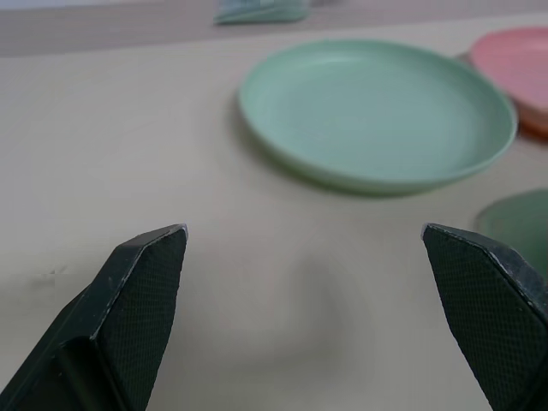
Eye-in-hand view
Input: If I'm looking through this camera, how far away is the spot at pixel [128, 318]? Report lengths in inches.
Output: I'd estimate 2.6 in.
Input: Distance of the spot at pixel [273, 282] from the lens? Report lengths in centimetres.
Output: It's 15.8 cm away.
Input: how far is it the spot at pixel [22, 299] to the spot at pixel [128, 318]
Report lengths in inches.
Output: Around 4.9 in, point to point.
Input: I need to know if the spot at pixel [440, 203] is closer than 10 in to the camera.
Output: yes
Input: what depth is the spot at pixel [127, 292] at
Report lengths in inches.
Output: 2.6 in from the camera.
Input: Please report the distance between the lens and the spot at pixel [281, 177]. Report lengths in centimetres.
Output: 21.5 cm from the camera.
